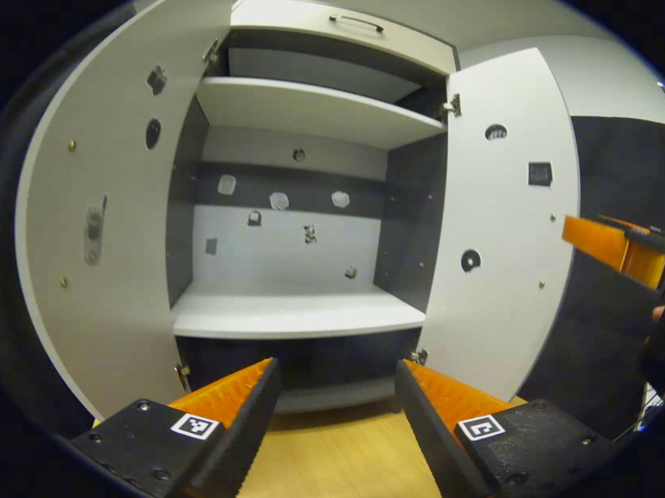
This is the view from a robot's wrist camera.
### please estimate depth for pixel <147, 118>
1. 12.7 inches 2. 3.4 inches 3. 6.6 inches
3.

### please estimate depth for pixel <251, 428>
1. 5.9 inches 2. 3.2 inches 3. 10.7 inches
2.

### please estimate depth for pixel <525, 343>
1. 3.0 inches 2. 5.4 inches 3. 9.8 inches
3.

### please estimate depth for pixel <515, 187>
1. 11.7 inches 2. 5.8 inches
1.

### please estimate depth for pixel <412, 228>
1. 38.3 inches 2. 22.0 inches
2.

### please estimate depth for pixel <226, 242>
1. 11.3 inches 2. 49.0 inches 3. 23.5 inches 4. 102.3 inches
3.

